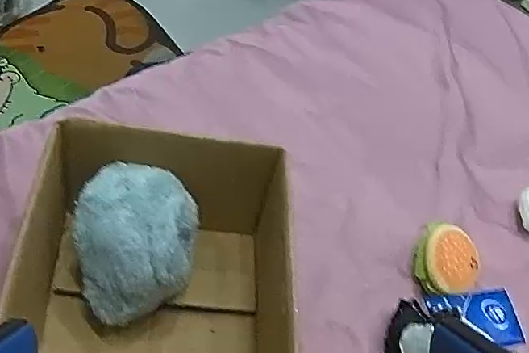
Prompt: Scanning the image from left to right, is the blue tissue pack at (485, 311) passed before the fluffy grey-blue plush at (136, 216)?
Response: no

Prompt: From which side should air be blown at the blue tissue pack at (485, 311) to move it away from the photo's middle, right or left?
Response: left

